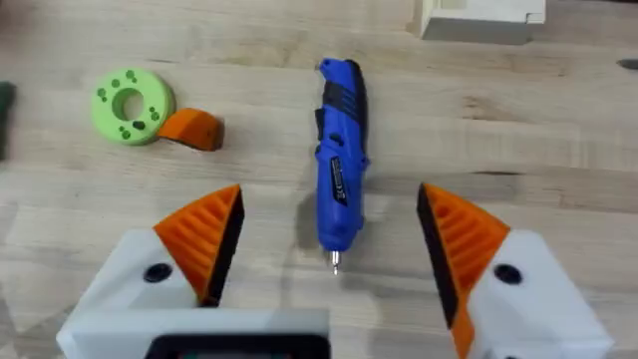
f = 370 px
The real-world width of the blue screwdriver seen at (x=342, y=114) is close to 52mm.
